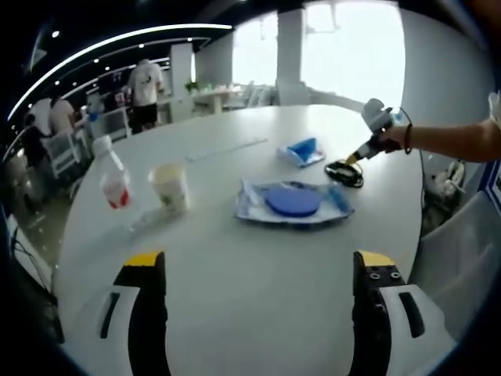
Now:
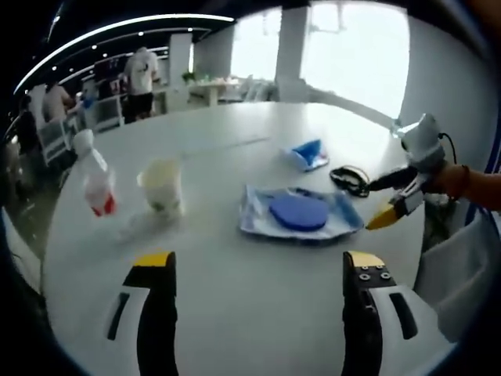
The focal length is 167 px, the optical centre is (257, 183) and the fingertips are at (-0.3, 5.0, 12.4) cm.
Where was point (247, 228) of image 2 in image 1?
[243, 215]
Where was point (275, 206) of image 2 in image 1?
[270, 197]
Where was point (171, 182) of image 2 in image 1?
[177, 178]
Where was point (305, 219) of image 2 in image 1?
[298, 207]
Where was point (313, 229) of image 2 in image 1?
[305, 215]
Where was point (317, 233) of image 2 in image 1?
[309, 219]
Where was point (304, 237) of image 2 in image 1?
[295, 222]
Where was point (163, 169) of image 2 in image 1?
[169, 167]
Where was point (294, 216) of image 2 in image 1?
[288, 205]
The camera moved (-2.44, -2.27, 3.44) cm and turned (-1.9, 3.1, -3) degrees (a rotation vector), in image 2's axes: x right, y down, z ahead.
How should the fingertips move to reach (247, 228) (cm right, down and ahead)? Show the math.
In image 1: (243, 215)
Lens distortion: small
Corrected for the turn = (243, 215) rotated by (1.9, -3.1, 3) degrees = (232, 208)
Shift in y = 208 - 228 = -20 px
Pixels from centre = 208 - 183 = 25 px
Depth = (focal length * move down - pixels from centre * move ahead) / shift = (167 * (-2.27) - 25 * 3.44) / (-20) = (-379.09 - 86) / (-20) = -465.09 / (-20) = 23.3 cm
Right of the camera ≈ -1.3 cm
Down from the camera ≈ 6.5 cm
From the fingertips = (right, down, depth) - fingertips = (-1.3, 6.5, 23.3) - (-0.3, 5.0, 12.4) = (-1.0, 1.5, 10.9) cm
Between the fingers? no
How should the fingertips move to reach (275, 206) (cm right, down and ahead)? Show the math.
In image 1: (270, 197)
Lens distortion: small
Corrected for the turn = (270, 197) rotated by (1.9, -3.1, 3) degrees = (260, 192)
Shift in x = 260 - 275 = -15 px
Pixels from centre = 260 - 257 = 3 px
Depth = (focal length * move right - pixels from centre * move ahead) / shift = (167 * (-2.44) - 3 * 3.44) / (-15) = (-407.48 - 10.32) / (-15) = -417.8 / (-15) = 27.9 cm
Right of the camera = (x - centre x) * depth / focal length = (275 - 257) * 27.9 / 167 = 3.0 cm
Down from the camera = (y - centre y) * depth / focal length = (206 - 183) * 27.9 / 167 = 3.8 cm
From the fingertips = (right, down, depth) - fingertips = (3.0, 3.8, 27.9) - (-0.3, 5.0, 12.4) = (3.3, -1.2, 15.5) cm
Between the fingers? no
